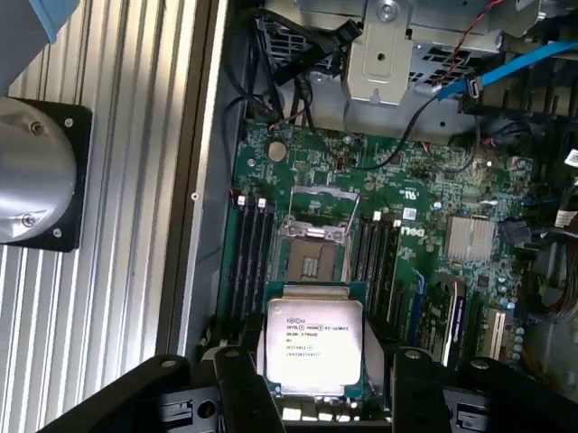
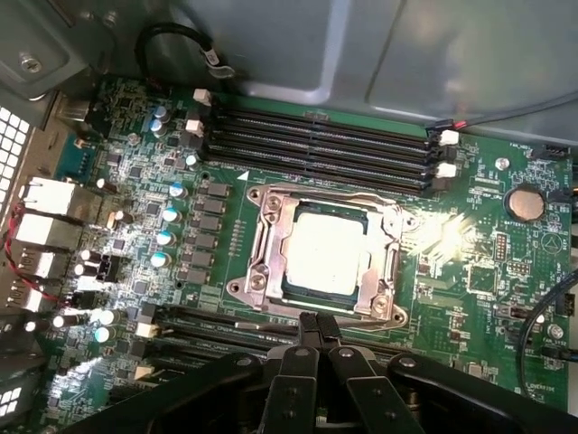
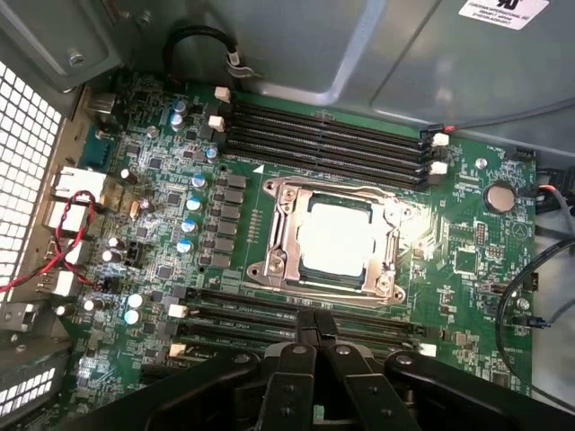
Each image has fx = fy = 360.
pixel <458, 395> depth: 0.085 meters
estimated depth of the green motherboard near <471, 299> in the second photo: 0.201 meters
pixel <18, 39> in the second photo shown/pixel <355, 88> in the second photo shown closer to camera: pixel <18, 39> in the second photo shown
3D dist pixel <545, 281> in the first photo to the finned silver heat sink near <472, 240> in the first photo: 0.072 meters
